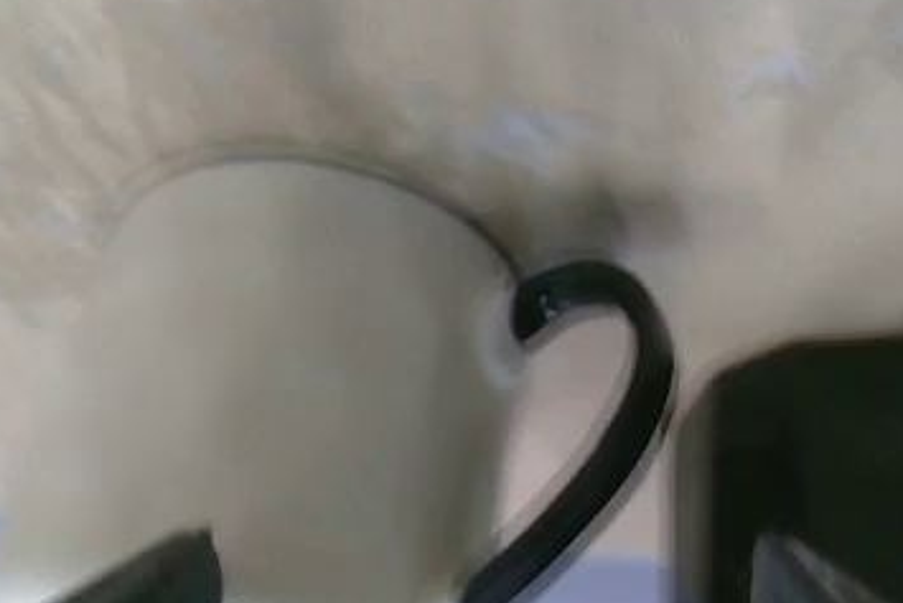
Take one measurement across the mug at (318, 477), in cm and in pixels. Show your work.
True size ≈ 8.8 cm
Endpoints: (64, 374), (549, 571)
Apparent size = √((549 − 64)² + (571 − 374)²) = 523 px
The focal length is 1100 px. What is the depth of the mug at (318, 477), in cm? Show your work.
Depth = focal length × true size ÷ apparent size = 1100 × 8.8 ÷ 523 = 18.5 cm
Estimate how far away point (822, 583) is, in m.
0.119
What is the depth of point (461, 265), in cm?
19.8
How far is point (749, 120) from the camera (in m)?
0.176
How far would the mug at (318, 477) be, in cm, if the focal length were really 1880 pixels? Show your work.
Depth = focal length × true size ÷ apparent size = 1880 × 8.8 ÷ 523 = 31.6 cm
